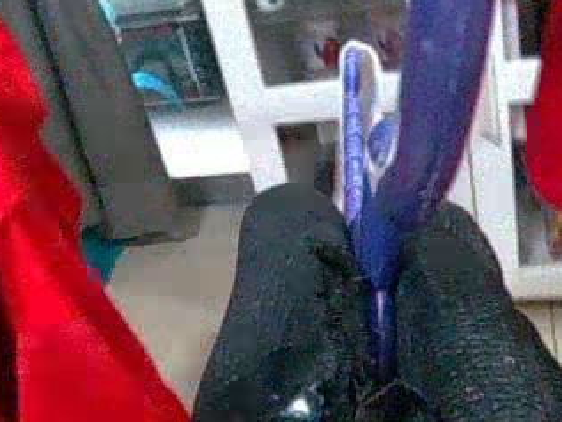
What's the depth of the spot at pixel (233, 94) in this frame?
1.046 m

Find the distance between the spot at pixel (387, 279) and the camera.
0.073 m

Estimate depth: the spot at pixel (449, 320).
0.066 m

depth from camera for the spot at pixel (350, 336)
0.066 m

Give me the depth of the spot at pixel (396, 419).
0.064 m

